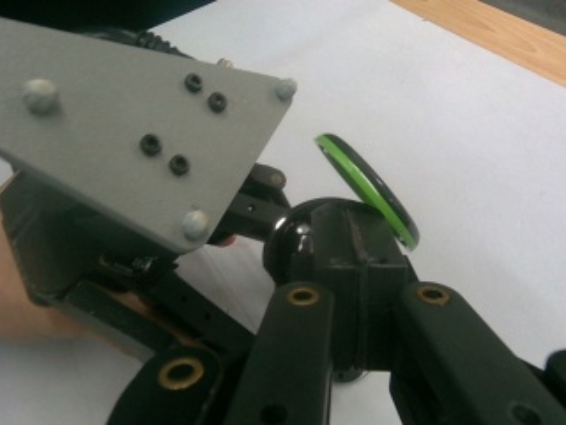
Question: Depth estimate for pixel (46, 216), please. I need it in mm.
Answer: About 95 mm.

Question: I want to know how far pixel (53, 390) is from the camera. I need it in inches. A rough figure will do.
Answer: Estimated at 8 in.

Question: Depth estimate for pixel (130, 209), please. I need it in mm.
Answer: Its depth is about 63 mm.

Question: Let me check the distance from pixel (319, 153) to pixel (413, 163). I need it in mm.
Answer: Somewhere around 68 mm.

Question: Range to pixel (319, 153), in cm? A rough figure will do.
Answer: Estimated at 28 cm.

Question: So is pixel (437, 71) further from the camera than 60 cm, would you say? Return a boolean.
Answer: False

